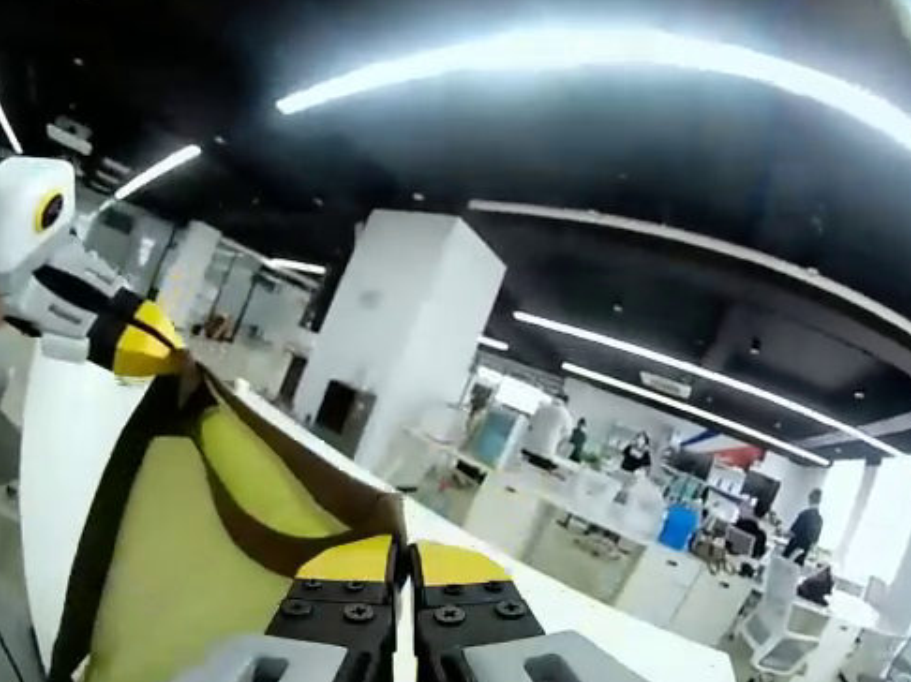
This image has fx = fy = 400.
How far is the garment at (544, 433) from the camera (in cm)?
461.1
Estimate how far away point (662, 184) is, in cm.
199.5
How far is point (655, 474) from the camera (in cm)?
471.8
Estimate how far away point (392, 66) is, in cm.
161.1
